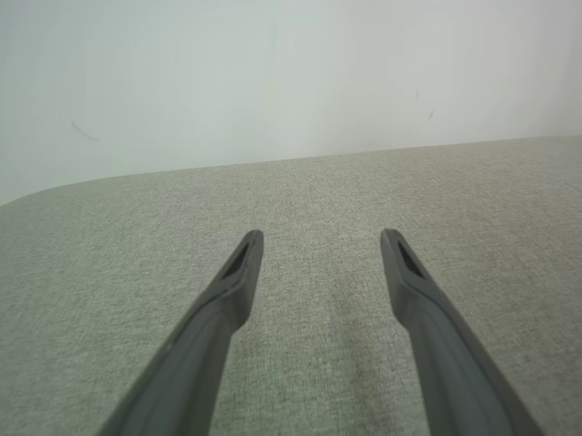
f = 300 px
Roughly how far is the point at (93, 172) from the pale wall located at (233, 78) in the actual scene?
A. 558 mm
B. 385 mm
C. 265 mm
C. 265 mm
Roughly how far is the point at (270, 199) from the point at (14, 93) in the actual scene?
A. 3529 mm
B. 435 mm
C. 874 mm
D. 1756 mm
B. 435 mm
Roughly how far is the point at (72, 402) from the point at (467, 106) in the actual scene?
A. 356 mm
B. 591 mm
B. 591 mm
Roughly how far is the point at (559, 183) from the point at (213, 329) in the actual scene?
A. 168 mm
B. 95 mm
C. 53 mm
D. 298 mm
D. 298 mm
Relative to the camera, is the point at (72, 402) nearer than the pale wall located at (233, 78)?
A. No
B. Yes
B. Yes
Which is farther away in this picture, the point at (213, 329) or the point at (93, 172)?
A. the point at (93, 172)
B. the point at (213, 329)
A. the point at (93, 172)
